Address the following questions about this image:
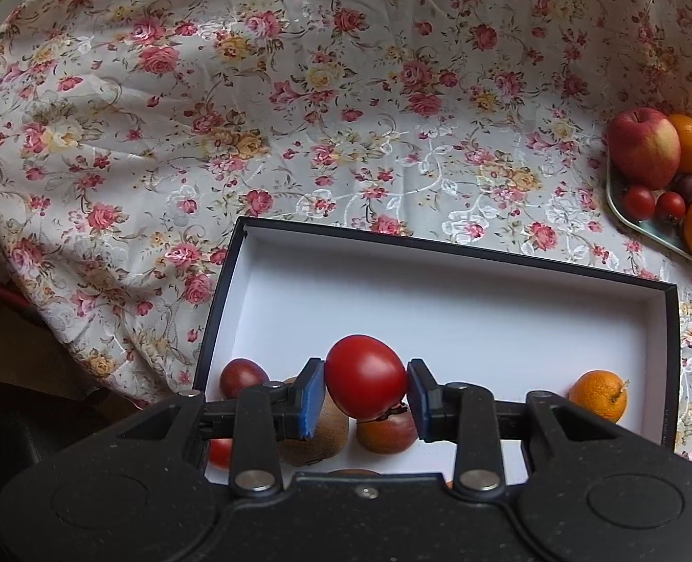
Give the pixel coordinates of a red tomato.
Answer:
(365, 382)

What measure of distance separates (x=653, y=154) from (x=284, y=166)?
0.318 m

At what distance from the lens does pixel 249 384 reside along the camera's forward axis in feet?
0.726

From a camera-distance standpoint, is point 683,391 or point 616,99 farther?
point 616,99

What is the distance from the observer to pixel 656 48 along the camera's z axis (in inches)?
8.93

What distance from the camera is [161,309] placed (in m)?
0.282

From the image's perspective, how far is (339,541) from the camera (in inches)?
1.86

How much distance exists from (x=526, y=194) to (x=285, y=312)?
0.216m

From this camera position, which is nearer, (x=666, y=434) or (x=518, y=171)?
(x=666, y=434)

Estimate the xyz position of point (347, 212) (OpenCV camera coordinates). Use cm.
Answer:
(0.1, -5.2, 29.0)

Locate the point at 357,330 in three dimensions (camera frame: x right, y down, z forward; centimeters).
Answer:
(0.8, 3.3, 25.4)

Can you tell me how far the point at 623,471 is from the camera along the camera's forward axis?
5.1cm

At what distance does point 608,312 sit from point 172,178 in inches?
14.07

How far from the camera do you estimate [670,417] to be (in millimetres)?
177

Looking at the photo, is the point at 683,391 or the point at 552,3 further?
the point at 552,3

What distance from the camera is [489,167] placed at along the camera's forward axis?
302mm

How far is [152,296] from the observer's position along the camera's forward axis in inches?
11.20

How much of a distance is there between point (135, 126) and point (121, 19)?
87mm
